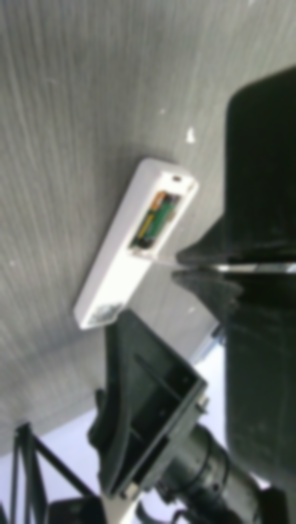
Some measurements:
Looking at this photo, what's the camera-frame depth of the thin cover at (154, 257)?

Depth: 0.169 meters.

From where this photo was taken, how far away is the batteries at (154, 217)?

Around 0.167 meters.

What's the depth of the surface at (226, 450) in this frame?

About 0.238 meters.

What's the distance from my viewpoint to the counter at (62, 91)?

I'd say 0.108 meters.

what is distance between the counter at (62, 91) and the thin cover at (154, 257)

I get 0.098 meters.

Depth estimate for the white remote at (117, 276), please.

The depth is 0.191 meters.

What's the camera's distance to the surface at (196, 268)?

I'd say 0.107 meters.

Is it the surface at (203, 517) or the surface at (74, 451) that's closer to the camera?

The surface at (203, 517), by the look of it.

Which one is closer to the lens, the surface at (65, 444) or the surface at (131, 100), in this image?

That would be the surface at (131, 100).

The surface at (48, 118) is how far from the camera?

It's roughly 0.113 meters from the lens.

